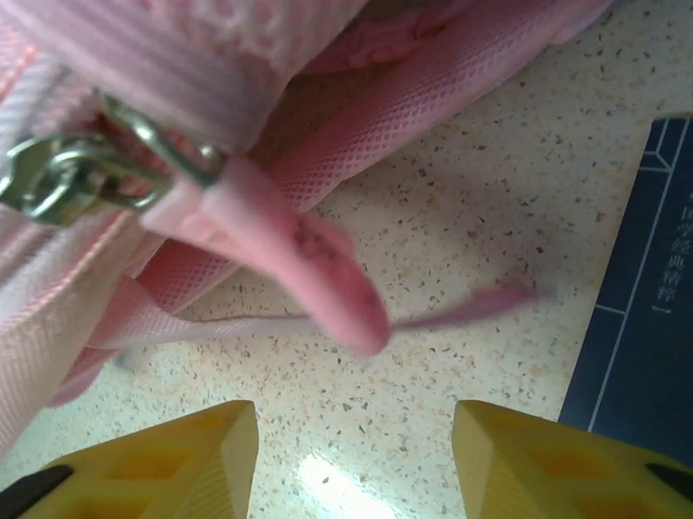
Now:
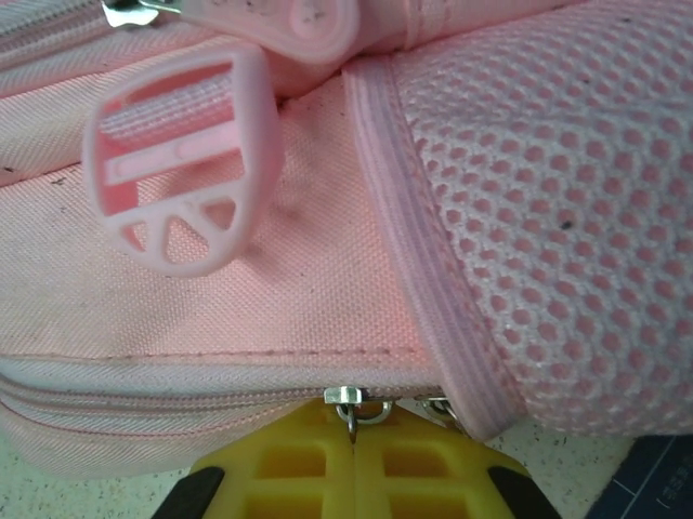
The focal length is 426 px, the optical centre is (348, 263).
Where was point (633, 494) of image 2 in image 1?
[623, 313]
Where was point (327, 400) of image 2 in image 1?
moved
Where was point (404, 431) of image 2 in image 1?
on the gripper
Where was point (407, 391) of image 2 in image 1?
moved
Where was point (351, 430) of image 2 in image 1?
on the gripper
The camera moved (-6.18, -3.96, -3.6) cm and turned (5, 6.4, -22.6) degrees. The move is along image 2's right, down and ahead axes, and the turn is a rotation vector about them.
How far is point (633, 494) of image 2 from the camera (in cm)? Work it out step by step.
Same point in image 1: (623, 313)
Lens distortion: small
Without the rotation = (623, 313) rotated by (-5, -6.4, 22.6) degrees = (522, 436)
Disparity in x = 522 - 633 = -111 px
Pixels from centre = 522 - 348 = 174 px
Depth = (focal length × move right - pixels from centre × move ahead) / disparity = (426 × (-6.18) - 174 × (-3.6)) / (-111) = (-2632.68 - (-626.4)) / (-111) = -2006.28 / (-111) = 18.1 cm
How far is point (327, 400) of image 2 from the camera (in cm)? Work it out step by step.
Same point in image 1: it moved, so can't triangulate
Estimated depth ≈ 8.0 cm
